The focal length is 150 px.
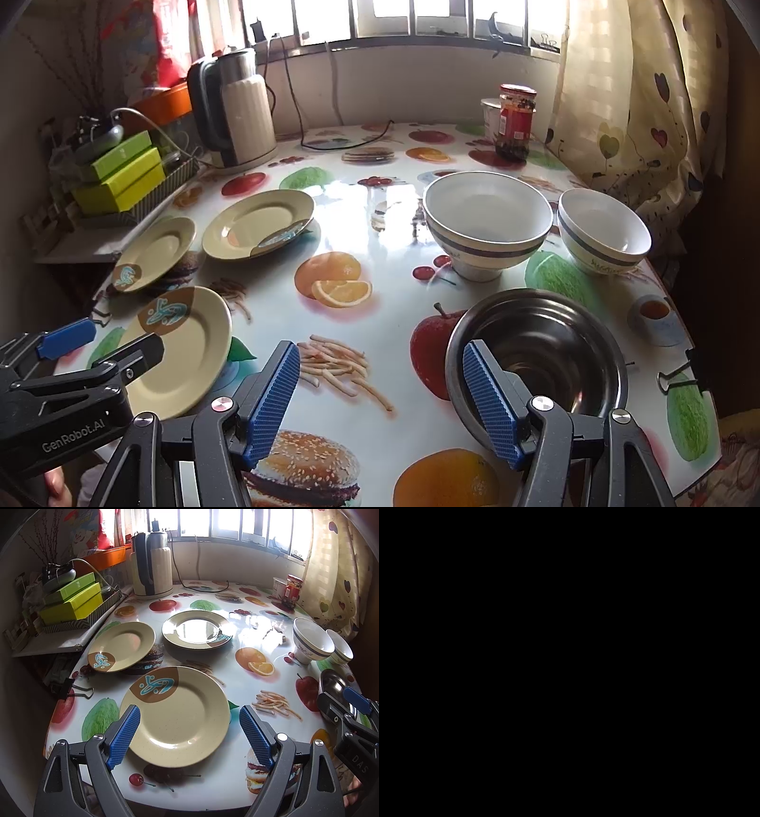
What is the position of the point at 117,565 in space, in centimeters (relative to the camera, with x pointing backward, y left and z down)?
(-47.0, 31.5, -45.3)

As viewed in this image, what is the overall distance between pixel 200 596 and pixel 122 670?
35.8 centimetres

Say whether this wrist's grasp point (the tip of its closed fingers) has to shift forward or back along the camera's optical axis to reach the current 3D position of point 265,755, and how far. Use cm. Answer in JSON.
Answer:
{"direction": "back", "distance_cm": 6.9}

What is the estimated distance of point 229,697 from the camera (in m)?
0.21

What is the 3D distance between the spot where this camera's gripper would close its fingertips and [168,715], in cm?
7.0

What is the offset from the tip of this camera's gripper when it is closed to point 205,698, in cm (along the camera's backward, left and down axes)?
(-7.1, -2.5, 0.8)

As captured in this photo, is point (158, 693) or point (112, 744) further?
point (158, 693)

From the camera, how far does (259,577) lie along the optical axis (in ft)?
1.86

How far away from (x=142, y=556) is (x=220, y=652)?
1.051 feet

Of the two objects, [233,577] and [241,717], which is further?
[233,577]

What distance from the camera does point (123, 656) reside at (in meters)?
0.26

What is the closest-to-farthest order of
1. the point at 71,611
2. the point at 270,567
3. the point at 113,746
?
the point at 113,746 < the point at 71,611 < the point at 270,567

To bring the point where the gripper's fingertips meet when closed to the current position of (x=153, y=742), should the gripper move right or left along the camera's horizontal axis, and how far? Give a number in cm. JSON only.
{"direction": "left", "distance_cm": 4.4}

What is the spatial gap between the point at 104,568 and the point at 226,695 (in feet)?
1.97

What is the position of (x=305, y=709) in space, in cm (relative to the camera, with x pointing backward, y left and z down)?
(-18.4, -20.1, 7.1)

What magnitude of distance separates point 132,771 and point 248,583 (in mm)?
810

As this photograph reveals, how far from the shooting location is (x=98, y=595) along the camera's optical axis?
1.299 ft

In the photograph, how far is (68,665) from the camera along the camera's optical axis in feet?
1.77

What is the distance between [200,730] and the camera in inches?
6.83

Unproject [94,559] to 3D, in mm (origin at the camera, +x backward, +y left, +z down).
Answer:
(-346, 356, -411)

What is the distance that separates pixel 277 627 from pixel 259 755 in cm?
37.4

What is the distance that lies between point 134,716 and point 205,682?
0.13 meters

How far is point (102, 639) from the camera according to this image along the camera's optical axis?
0.28 m

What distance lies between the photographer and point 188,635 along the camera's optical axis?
0.972 feet

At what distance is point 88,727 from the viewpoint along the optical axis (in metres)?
0.17

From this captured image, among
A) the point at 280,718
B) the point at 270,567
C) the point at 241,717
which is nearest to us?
the point at 241,717

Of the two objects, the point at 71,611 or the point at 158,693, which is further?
the point at 71,611
